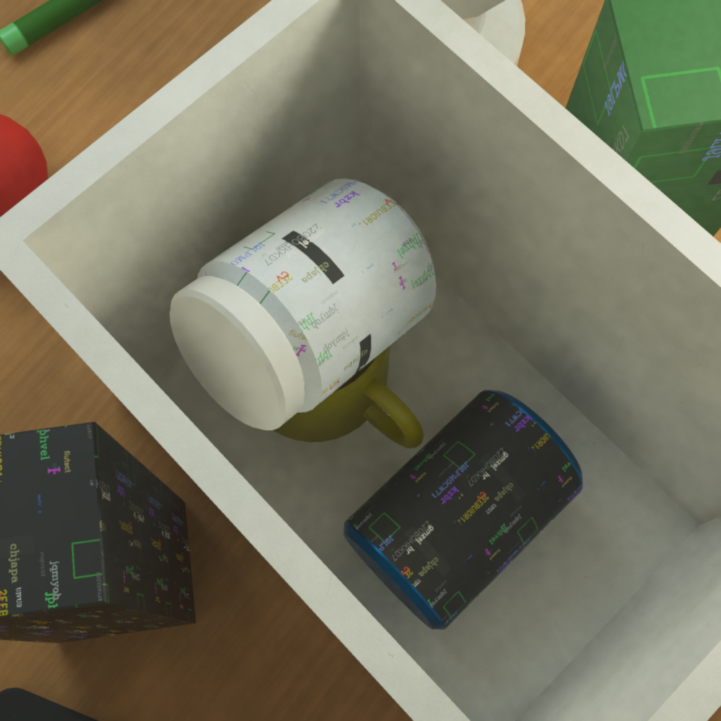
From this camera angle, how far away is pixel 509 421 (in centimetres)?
50.2

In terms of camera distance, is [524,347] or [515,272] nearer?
[515,272]

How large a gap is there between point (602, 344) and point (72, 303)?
0.25 meters

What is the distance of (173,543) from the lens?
50.8 centimetres

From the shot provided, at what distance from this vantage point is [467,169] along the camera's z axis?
463 mm

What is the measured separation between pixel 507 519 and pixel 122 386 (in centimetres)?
21.8

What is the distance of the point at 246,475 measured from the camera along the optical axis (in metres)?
0.57

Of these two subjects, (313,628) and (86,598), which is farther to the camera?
(313,628)

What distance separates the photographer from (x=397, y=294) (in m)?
0.44

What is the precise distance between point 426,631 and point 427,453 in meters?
0.10

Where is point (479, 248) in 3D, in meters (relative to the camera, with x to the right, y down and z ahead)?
(0.062, -0.058, 0.520)

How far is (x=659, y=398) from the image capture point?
1.571 ft

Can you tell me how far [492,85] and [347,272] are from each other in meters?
0.10

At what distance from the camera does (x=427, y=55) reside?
1.361 ft

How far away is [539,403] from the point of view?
57.8 cm

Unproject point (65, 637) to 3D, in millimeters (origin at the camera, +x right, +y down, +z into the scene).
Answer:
(-150, 140, 507)

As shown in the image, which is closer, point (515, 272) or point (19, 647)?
point (515, 272)
